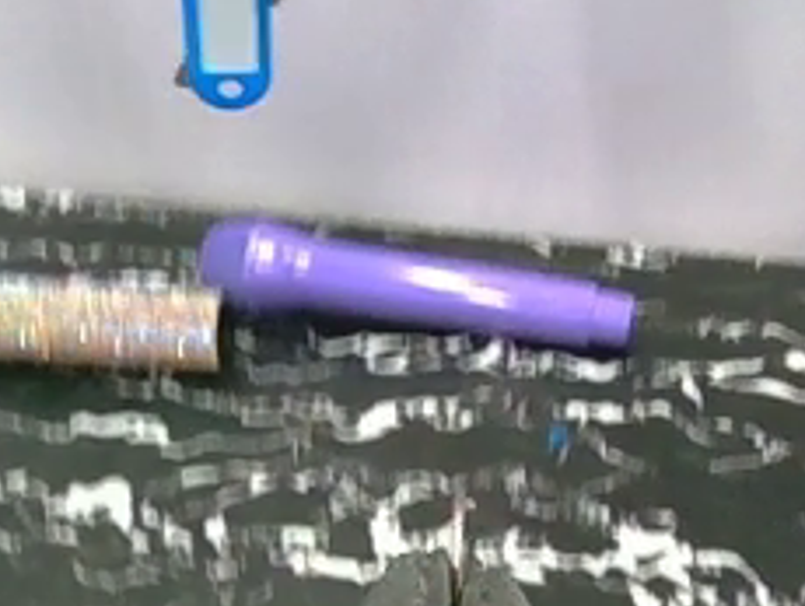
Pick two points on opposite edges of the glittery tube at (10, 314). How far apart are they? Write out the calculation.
True span ≈ 4.6 cm
Edge pixels: (8, 364), (13, 276)
Span in pixels = √((13 - 8)² + (364 - 276)²) = 88 px
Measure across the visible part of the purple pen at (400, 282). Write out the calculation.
True span ≈ 23.3 cm
Edge pixels: (200, 259), (634, 310)
Span in pixels = √((634 - 200)² + (310 - 259)²) = 437 px
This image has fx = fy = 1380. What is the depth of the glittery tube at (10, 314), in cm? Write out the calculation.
Distance from the camera = focal length · true span / span in pixels = 1380 · 4.6 / 88 = 72.1 cm
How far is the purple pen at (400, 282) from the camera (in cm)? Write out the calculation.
Distance from the camera = focal length · true span / span in pixels = 1380 · 23.3 / 437 = 73.6 cm
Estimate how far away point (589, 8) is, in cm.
73.4
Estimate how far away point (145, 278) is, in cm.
79.1
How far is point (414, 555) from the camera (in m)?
0.615
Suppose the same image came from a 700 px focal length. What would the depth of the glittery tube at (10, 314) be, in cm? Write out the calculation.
Distance from the camera = focal length · true span / span in pixels = 700 · 4.6 / 88 = 36.6 cm
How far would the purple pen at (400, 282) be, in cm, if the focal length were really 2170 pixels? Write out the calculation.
Distance from the camera = focal length · true span / span in pixels = 2170 · 23.3 / 437 = 115.7 cm
